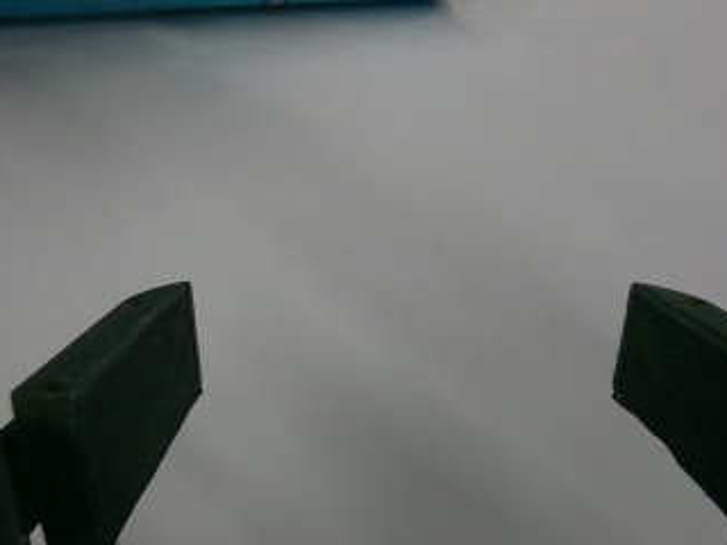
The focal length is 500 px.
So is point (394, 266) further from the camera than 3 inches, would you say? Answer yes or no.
Yes
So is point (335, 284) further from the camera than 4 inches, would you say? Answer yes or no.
Yes
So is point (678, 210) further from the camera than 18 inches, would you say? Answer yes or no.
No
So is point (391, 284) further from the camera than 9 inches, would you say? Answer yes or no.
No
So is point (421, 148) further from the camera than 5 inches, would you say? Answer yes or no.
Yes
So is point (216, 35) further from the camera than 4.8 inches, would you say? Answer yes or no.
Yes
